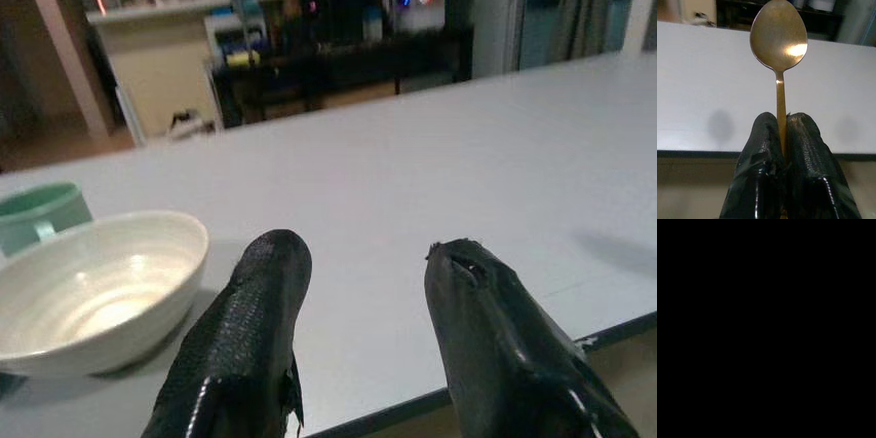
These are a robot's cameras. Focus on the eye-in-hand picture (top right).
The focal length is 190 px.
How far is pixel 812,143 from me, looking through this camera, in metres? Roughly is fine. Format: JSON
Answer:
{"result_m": 0.07}
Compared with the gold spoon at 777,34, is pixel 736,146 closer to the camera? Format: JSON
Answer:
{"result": false}
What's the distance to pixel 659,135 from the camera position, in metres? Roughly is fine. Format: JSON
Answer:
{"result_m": 0.25}
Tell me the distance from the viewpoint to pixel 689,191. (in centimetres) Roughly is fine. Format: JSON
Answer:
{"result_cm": 84}
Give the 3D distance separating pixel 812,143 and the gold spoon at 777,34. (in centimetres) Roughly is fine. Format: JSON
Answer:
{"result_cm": 8}
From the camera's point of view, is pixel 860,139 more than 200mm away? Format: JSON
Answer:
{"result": true}
